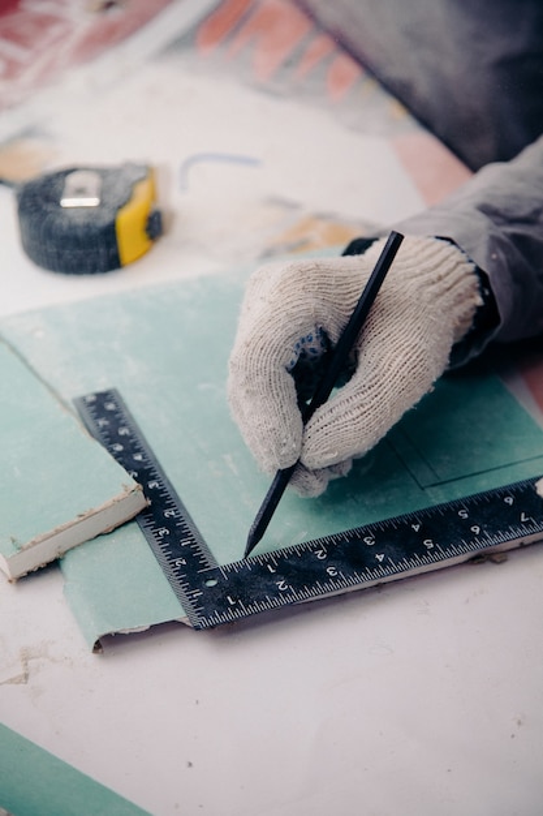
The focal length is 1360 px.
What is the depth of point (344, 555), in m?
0.646
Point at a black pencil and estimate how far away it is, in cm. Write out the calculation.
Location: (327, 382)
Endpoints: (244, 557), (397, 233)
Size in pixels = sqrt((397 - 244)^2 + (557 - 233)^2) = 358 px
True size ≈ 16.9 cm
Depth = focal length * true size / size in pixels = 1360 * 16.9 / 358 = 64.2 cm
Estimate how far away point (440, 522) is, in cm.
66.7
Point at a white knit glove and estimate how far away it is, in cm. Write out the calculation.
Location: (379, 353)
Endpoints: (244, 437), (460, 252)
Size in pixels = sqrt((460 - 244)^2 + (437 - 252)^2) = 284 px
True size ≈ 13.7 cm
Depth = focal length * true size / size in pixels = 1360 * 13.7 / 284 = 65.6 cm
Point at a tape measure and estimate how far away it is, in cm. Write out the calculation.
Location: (89, 218)
Endpoints: (20, 228), (156, 207)
Size in pixels = sqrt((156 - 20)^2 + (228 - 207)^2) = 138 px
True size ≈ 8.5 cm
Depth = focal length * true size / size in pixels = 1360 * 8.5 / 138 = 83.8 cm
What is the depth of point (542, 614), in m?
0.641
